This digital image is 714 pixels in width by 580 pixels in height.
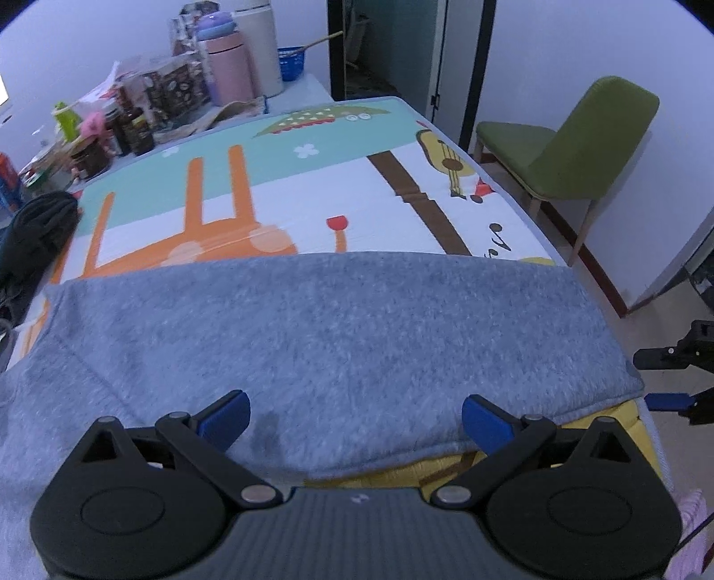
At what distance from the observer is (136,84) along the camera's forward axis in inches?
15.90

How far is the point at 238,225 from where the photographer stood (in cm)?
31.8

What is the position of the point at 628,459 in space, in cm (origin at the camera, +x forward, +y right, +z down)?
(6.0, 7.0, 3.8)

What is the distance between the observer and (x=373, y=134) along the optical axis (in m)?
0.428

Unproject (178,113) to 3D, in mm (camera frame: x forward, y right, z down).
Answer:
(485, -349, -387)

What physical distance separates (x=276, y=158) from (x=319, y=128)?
99 millimetres

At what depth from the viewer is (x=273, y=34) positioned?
1.477 ft

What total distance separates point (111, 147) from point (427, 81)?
6.156 ft

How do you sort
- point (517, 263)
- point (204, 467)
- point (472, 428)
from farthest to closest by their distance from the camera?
point (517, 263) → point (472, 428) → point (204, 467)

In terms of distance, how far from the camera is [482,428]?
0.383ft

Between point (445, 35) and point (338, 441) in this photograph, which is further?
point (445, 35)

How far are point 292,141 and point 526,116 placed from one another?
1.309 meters

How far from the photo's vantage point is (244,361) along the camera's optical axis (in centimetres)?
22.2

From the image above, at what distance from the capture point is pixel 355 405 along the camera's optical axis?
0.648 ft

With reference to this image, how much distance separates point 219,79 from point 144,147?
18.6 centimetres

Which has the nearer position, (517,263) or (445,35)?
(517,263)

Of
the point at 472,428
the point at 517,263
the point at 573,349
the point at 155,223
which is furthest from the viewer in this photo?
the point at 155,223

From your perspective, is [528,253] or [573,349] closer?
[573,349]

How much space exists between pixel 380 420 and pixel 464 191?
0.281 m

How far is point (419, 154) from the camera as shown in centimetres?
39.6

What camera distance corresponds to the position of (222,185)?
36.8 cm

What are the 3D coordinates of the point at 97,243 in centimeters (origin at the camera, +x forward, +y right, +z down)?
(32.5, -33.9, -9.1)

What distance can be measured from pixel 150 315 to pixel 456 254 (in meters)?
0.271
